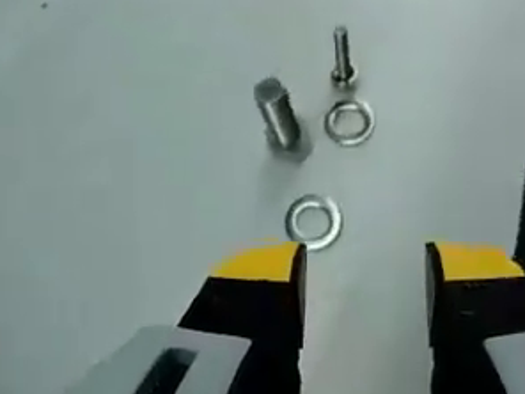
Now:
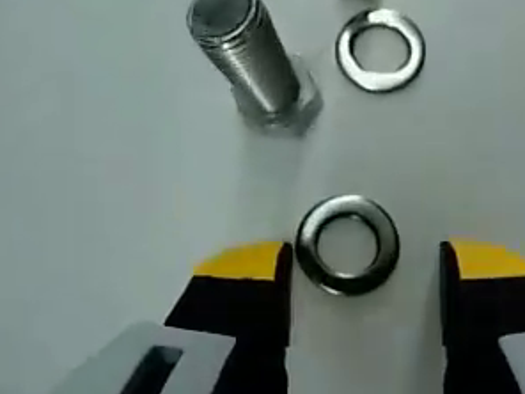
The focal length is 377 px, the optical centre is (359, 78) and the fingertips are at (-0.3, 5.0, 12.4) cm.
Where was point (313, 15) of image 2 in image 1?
[312, 92]
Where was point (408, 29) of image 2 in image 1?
[368, 113]
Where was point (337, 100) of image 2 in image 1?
[321, 145]
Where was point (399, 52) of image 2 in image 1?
[361, 125]
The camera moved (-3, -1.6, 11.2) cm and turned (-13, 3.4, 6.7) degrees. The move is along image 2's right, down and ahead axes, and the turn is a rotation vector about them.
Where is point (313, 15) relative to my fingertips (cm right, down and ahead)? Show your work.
Match in image 1: (312, 92)
Lens distortion: too large to triangulate
Estimated depth ≈ 16.2 cm
Right of the camera = (x − centre x) × depth / focal length = (313 − 359) × 16.2 / 377 = -2.0 cm
Down from the camera = (y − centre y) × depth / focal length = (15 − 78) × 16.2 / 377 = -2.7 cm
From the fingertips = (right, down, depth) − fingertips = (-2.0, -2.7, 16.2) − (-0.3, 5.0, 12.4) = (-1.7, -7.7, 3.8) cm
Between the fingers? no
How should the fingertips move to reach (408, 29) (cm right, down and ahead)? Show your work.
Match in image 1: (368, 113)
Lens distortion: small
Without the rotation = (368, 113) rotated by (13, -3.4, -6.7) degrees = (345, 27)
Shift in x = 345 − 408 = -63 px
Pixels from centre = 345 − 359 = -14 px
Depth = (focal length × move right − pixels from centre × move ahead) / shift = (377 × (-3) − (-14) × 11.2) / (-63) = (-1131 − (-156.8)) / (-63) = -974.2 / (-63) = 15.5 cm
Right of the camera = (x − centre x) × depth / focal length = (408 − 359) × 15.5 / 377 = 2.0 cm
Down from the camera = (y − centre y) × depth / focal length = (29 − 78) × 15.5 / 377 = -2.0 cm
From the fingertips = (right, down, depth) − fingertips = (2.0, -2.0, 15.5) − (-0.3, 5.0, 12.4) = (2.3, -7.0, 3.1) cm
Between the fingers? no
